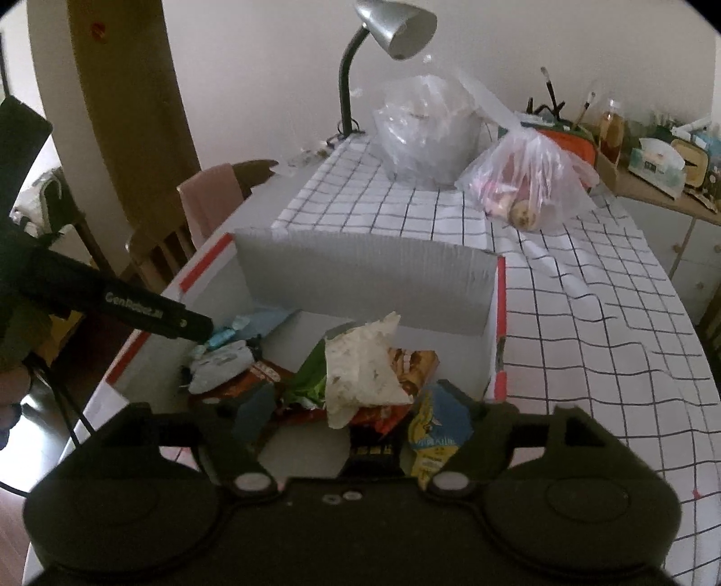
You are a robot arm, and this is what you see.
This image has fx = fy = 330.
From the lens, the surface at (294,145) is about 100.6 centimetres away.
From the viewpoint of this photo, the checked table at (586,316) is 34.1 centimetres away.
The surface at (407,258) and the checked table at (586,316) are 24.5 centimetres apart.
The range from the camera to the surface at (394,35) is 48.7 centimetres.
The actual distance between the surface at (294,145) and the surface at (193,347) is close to 90.2 centimetres.
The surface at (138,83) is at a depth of 159.1 centimetres.
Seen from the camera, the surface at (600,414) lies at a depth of 25.3 centimetres.
